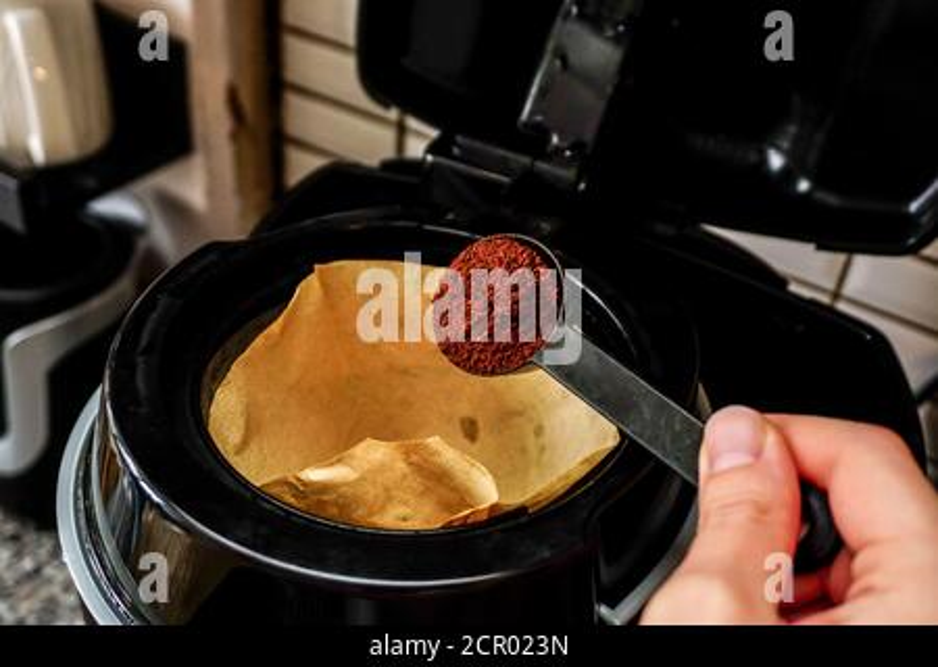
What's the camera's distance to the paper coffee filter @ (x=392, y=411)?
About 496 millimeters.
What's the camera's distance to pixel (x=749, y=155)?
About 512 millimeters.
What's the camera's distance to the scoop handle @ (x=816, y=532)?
About 404 millimeters.
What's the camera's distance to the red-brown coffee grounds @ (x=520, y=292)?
About 436 millimeters.
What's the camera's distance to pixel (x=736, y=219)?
About 513 millimeters.
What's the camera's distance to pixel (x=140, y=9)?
About 672 millimeters.
